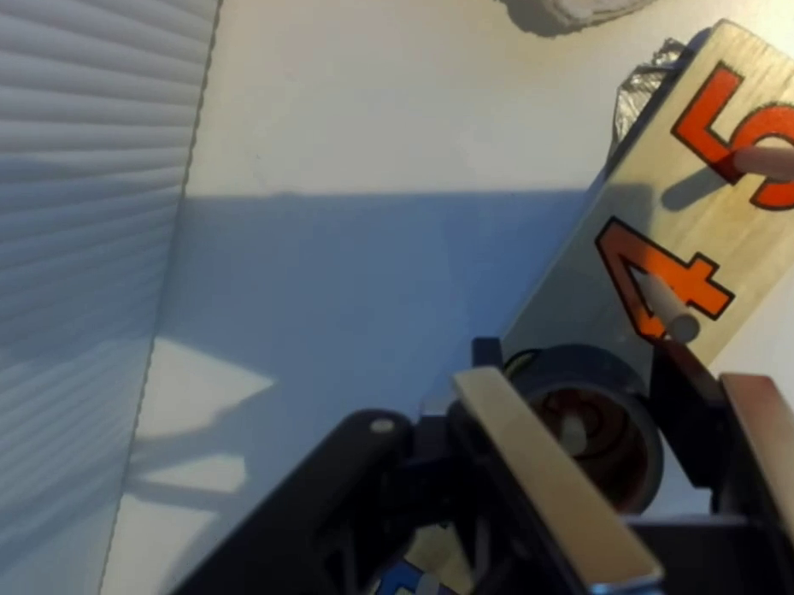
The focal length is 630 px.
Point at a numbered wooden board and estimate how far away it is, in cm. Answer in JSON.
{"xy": [696, 224], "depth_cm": 17.0}
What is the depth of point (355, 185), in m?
0.194
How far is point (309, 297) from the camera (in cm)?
20.4
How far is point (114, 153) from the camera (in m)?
0.157
